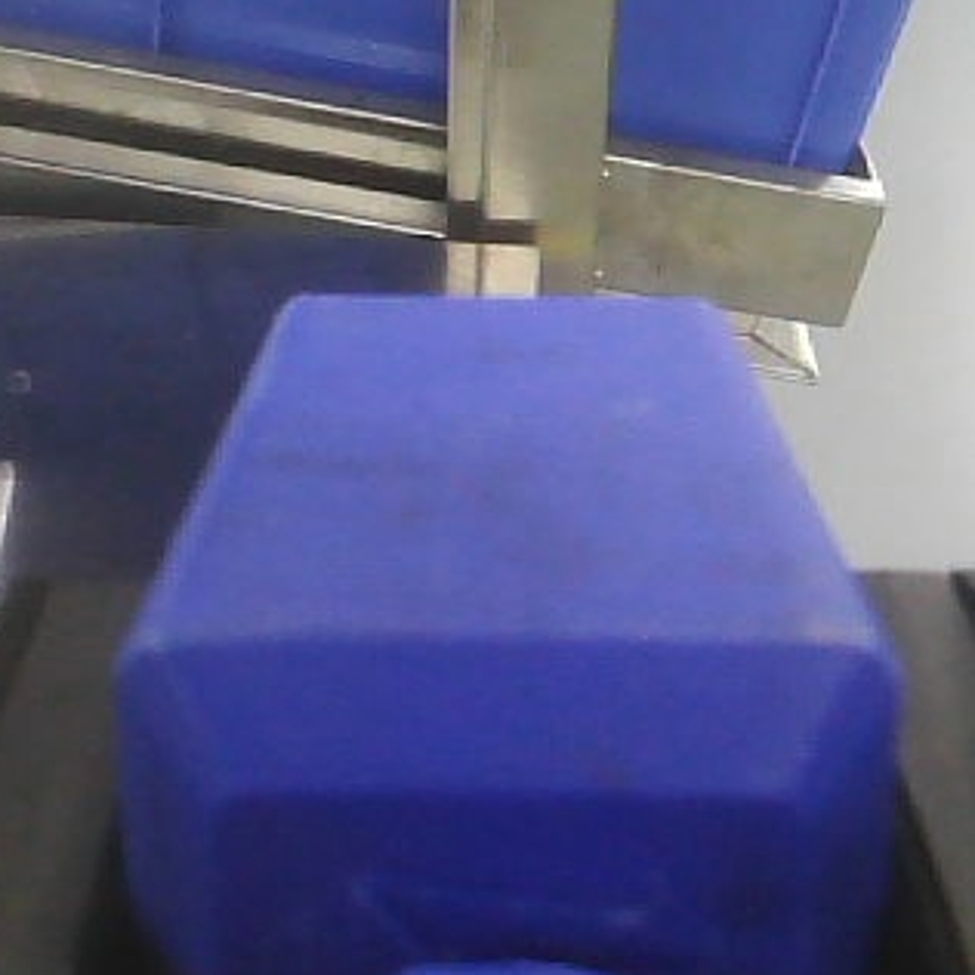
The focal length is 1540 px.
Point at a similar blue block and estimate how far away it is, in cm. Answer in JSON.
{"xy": [510, 671], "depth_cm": 7.7}
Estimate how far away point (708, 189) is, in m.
0.655
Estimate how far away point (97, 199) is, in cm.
63.3
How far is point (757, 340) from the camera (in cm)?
71.7
